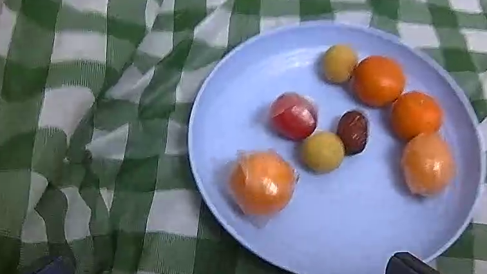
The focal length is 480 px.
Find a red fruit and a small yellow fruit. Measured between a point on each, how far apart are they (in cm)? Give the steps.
Red fruit: at (292, 115), depth ≈ 31.0 cm
Small yellow fruit: at (338, 59), depth ≈ 34.1 cm
Gap in the image plane ≈ 5.7 cm
Depth gap = 34.1 - 31.0 = 3.1 cm
Total distance = sqrt(gap in the image plane^2 + depth gap^2) = sqrt(5.7^2 + 3.1^2) = 6.5 cm
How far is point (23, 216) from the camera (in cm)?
18.3
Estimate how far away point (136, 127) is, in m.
0.33
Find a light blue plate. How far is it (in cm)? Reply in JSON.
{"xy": [342, 225], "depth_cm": 29.3}
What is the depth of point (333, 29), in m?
0.35
